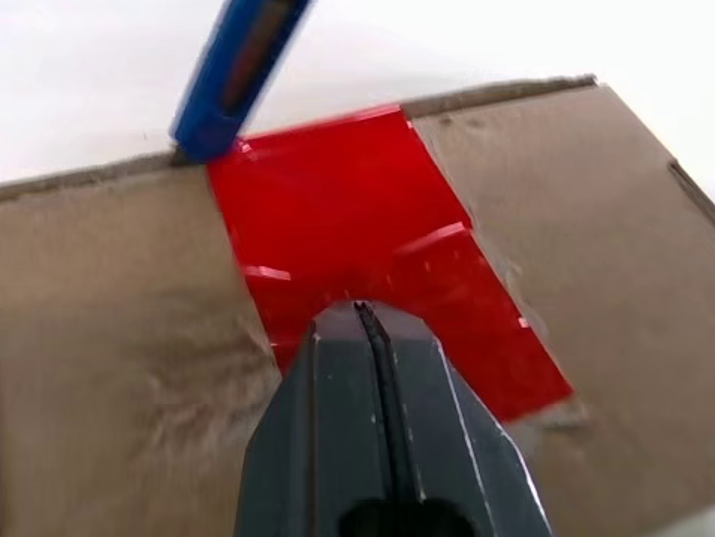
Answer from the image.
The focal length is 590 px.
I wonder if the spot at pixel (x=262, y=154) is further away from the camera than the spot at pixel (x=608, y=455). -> Yep
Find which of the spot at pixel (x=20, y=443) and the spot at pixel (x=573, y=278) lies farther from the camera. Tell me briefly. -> The spot at pixel (x=573, y=278) is further.
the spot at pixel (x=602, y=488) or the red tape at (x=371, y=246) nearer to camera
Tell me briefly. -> Going with the spot at pixel (x=602, y=488).
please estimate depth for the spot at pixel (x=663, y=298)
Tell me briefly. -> Approximately 11.5 cm.
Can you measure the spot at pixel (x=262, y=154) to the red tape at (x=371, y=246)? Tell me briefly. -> Roughly 3.1 cm in a straight line.
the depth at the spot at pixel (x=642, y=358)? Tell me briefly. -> 10.8 cm or so.
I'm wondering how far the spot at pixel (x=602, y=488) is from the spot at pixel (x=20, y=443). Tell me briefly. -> ~8.9 cm
